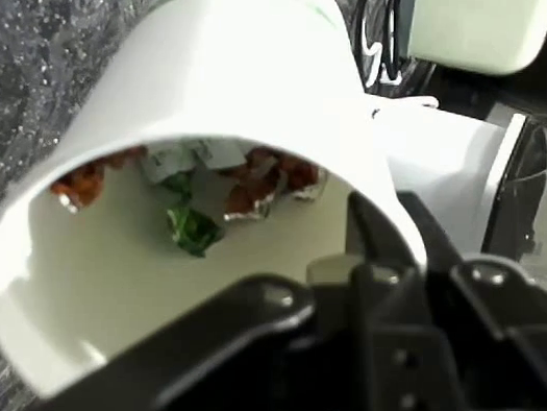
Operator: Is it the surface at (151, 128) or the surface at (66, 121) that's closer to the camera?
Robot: The surface at (151, 128) sits closer.
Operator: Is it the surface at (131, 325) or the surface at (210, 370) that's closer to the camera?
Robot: The surface at (210, 370) sits closer.
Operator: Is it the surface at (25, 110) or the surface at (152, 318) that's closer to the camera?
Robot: The surface at (152, 318) sits closer.
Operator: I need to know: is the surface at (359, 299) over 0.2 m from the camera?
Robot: No.
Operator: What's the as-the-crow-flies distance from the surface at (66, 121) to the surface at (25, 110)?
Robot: 0.035 m or so.
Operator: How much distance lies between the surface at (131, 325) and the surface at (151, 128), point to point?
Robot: Approximately 0.068 m.
